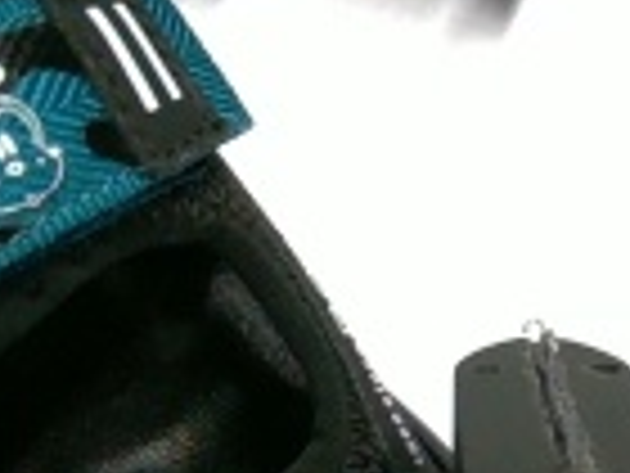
### Using depth, how far is the surface at (492, 56) from the surface at (209, 200)? I need it in centimeters.
12.9cm

### Which of these two is further from the camera: the surface at (20, 200), the surface at (492, 56)?
the surface at (492, 56)

### Please compare the surface at (434, 96) and the surface at (69, 250) and say which is nearer to the camera.
the surface at (69, 250)

### I'd like to know which is nearer the camera: the surface at (209, 200) or the surface at (519, 290).
the surface at (209, 200)

### In this picture, how far from the camera is the surface at (402, 92)? I need it in centimeters.
21.6cm

### dist the surface at (519, 290) to the surface at (434, 96)? I need it in centimeters.
5.4cm

